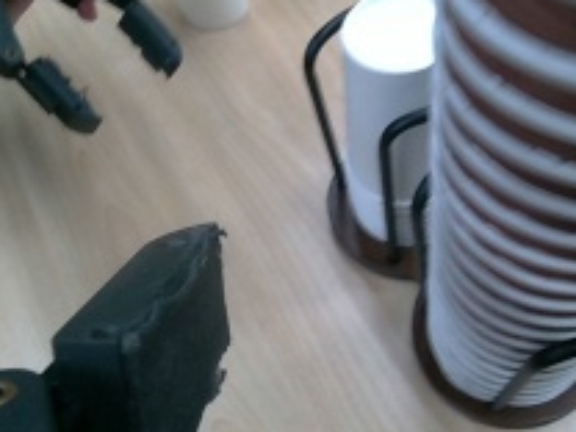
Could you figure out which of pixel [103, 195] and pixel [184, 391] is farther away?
Pixel [103, 195].
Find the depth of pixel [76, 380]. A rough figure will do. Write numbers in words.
Seven centimetres.
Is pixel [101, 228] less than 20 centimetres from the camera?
No.
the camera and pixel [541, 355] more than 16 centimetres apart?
Yes.
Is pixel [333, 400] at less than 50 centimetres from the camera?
Yes.
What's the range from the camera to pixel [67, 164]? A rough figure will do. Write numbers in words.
Forty-six centimetres.
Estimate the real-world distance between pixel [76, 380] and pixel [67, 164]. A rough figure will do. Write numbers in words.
Forty-two centimetres.
